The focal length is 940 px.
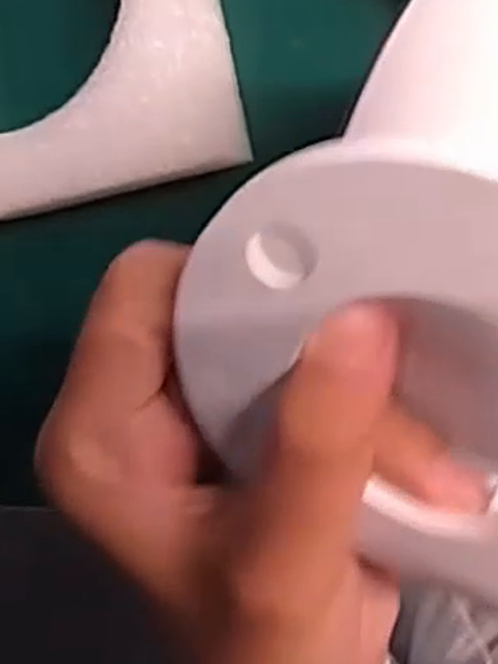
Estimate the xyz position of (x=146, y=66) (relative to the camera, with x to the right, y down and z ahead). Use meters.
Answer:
(-0.032, -0.083, 0.292)

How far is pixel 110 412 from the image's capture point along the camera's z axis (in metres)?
0.18

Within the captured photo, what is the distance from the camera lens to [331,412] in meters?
0.15

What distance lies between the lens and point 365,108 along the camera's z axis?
0.16 m

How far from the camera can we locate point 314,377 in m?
0.15

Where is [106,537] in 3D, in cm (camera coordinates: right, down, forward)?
(-2.5, 3.7, 18.2)

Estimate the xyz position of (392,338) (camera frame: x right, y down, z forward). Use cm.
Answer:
(2.4, 0.1, 15.7)

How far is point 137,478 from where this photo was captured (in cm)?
18.2

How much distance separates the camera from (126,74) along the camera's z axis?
0.29 metres

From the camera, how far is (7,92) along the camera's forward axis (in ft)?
1.25

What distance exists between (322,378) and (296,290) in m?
0.02

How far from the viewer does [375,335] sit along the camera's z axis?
15.5 centimetres

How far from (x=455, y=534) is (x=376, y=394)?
0.094 feet

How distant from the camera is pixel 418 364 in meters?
0.17

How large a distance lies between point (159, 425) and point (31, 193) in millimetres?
149
